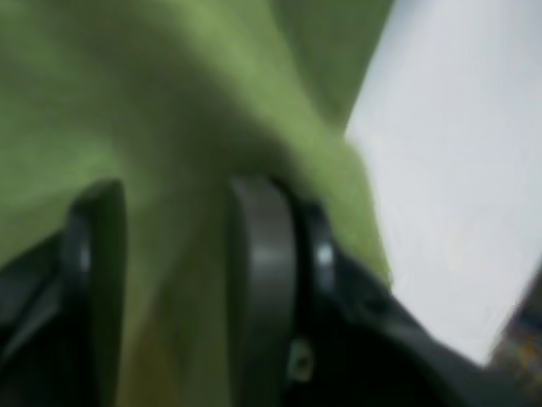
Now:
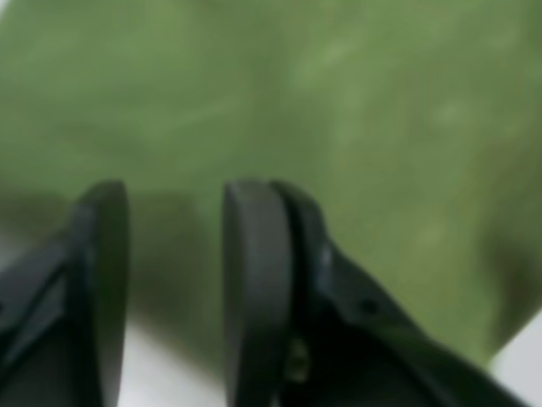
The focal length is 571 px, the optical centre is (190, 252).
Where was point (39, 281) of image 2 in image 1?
on the gripper
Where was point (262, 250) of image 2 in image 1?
moved
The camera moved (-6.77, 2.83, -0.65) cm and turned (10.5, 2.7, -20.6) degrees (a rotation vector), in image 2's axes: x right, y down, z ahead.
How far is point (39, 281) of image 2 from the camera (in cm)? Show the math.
Match in image 1: it moves with the camera, so can't triangulate
Estimated depth ≈ 9.2 cm
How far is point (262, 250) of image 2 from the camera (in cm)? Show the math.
Match in image 1: it moved, so can't triangulate
Estimated depth ≈ 9.0 cm
